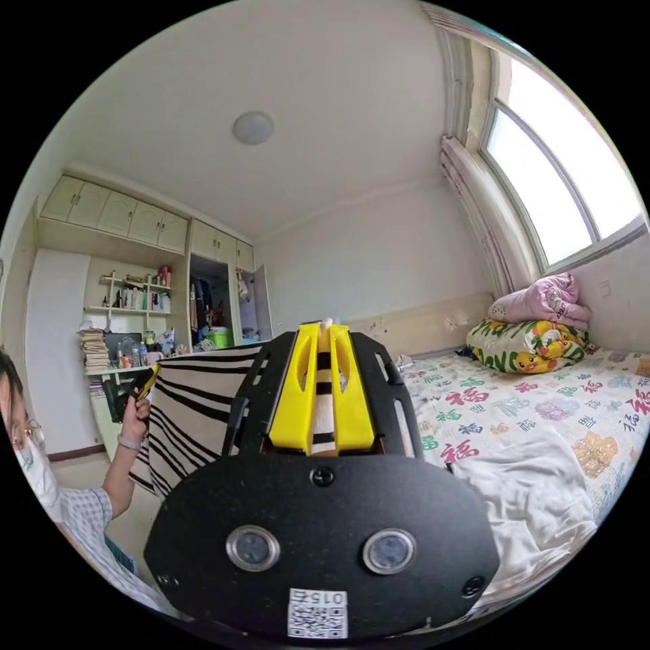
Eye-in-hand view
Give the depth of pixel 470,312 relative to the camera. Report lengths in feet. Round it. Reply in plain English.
It's roughly 7 ft from the lens.
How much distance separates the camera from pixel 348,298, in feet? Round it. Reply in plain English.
Somewhere near 10 ft.
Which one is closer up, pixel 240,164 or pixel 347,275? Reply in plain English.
Closer: pixel 240,164
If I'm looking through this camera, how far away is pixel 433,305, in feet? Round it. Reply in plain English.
Its depth is about 8 ft.
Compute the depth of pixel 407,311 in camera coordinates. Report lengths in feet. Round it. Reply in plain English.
The camera is 8 ft from pixel 407,311.
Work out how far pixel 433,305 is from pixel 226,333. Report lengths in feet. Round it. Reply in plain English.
They're about 10 ft apart.
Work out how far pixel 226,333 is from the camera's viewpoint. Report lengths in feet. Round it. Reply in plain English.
9 ft or so.
